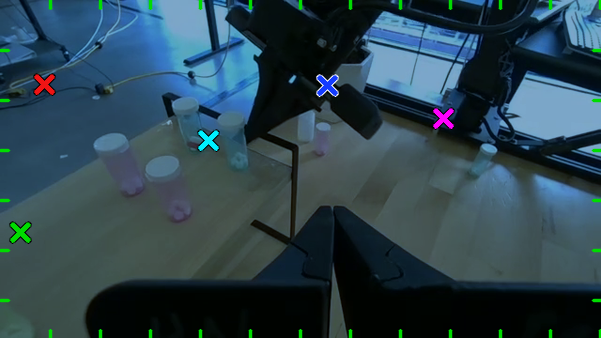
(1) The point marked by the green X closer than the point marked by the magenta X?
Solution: yes
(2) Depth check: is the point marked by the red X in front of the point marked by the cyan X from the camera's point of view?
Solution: no
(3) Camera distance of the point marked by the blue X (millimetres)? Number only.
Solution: 282
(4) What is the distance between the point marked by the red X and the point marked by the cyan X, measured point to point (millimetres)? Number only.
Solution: 2926
